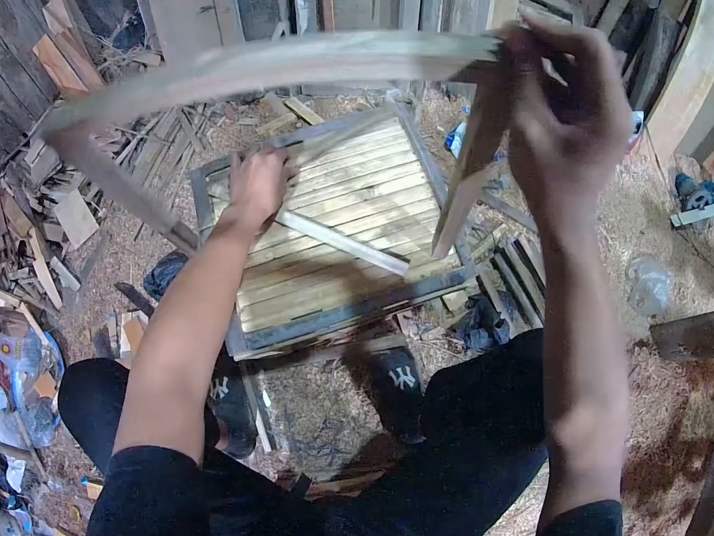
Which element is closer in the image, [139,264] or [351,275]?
[351,275]

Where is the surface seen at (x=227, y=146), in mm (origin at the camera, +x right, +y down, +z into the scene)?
(-407, -395, 978)

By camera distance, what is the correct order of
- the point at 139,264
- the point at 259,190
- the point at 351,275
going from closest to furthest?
the point at 259,190, the point at 351,275, the point at 139,264

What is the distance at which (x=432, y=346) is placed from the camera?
79.4 cm

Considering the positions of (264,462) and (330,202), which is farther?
(264,462)

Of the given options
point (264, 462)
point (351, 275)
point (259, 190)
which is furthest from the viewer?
point (264, 462)

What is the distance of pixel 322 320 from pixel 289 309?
0.166 feet

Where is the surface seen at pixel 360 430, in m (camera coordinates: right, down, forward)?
(0.014, 0.377, 0.724)

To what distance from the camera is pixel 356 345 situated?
0.778 m

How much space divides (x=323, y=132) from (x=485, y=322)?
0.545 m

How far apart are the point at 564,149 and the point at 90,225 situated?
1284 mm

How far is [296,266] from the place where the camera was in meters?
0.501

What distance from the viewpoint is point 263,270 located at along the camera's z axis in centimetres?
49.8

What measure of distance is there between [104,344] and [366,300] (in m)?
0.874

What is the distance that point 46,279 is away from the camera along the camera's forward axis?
2.732 feet

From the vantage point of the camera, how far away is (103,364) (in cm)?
35.6

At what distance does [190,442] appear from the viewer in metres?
0.226

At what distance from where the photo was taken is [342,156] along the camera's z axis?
0.543m

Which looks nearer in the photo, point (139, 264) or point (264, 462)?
point (264, 462)

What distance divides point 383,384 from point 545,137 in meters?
0.674

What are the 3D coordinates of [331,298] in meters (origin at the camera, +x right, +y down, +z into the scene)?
(-0.038, 0.045, 0.493)

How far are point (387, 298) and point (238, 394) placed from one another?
0.461m

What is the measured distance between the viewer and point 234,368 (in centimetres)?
73.1
